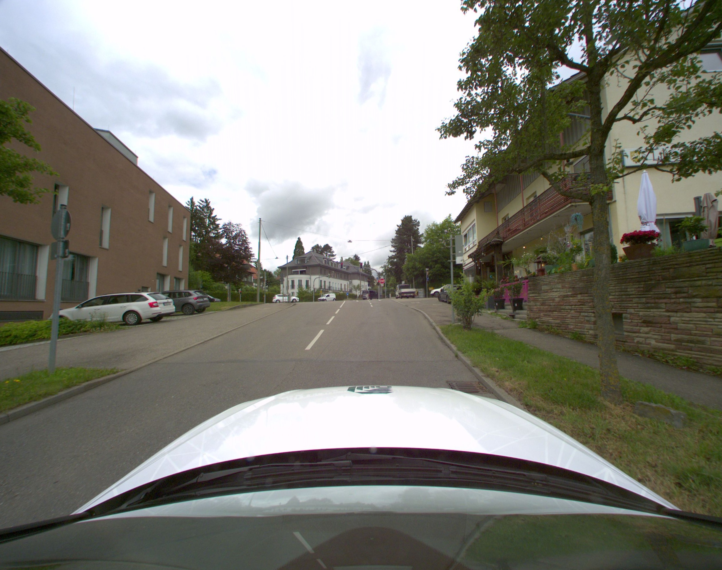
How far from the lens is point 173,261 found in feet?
82.6

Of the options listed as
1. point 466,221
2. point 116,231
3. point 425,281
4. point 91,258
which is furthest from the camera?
point 425,281

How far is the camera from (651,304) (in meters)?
5.41

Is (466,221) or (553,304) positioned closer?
(553,304)

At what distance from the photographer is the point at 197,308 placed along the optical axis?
16320 mm

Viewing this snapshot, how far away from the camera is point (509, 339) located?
6.62m

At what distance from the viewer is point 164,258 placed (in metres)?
23.8

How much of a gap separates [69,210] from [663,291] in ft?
37.4

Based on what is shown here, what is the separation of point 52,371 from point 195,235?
6736 cm

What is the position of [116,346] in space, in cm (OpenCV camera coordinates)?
(-706, 176, 765)

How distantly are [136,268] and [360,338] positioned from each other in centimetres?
2026

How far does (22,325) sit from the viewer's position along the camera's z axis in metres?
10.4

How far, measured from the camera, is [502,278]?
15326mm

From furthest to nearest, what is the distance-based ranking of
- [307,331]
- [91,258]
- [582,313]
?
[91,258] > [307,331] > [582,313]

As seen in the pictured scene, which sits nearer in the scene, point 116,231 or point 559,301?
point 559,301

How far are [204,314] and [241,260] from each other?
10807mm

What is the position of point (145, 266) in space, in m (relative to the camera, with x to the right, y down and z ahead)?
(-16.92, -1.31, 20.75)

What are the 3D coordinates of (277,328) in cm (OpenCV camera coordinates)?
(-356, 176, 1082)

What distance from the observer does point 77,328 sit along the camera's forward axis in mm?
10079

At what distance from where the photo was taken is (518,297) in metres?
13.1

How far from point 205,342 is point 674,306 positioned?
1123cm

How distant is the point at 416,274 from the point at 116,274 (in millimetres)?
34219

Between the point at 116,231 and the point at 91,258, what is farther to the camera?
the point at 116,231
